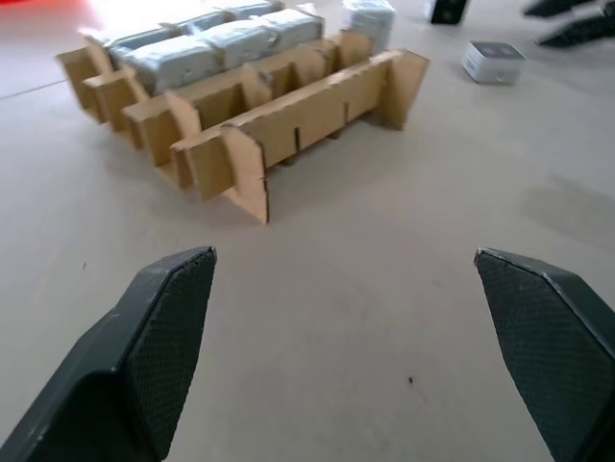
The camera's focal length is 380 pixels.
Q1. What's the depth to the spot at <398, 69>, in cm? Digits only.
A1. 24.7

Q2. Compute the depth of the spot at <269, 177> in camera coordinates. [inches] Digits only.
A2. 8.7

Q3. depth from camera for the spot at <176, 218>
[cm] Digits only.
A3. 19.3

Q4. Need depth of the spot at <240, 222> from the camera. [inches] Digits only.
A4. 7.6

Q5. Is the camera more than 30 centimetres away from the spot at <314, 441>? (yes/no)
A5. no

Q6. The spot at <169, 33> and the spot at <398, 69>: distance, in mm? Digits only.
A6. 151

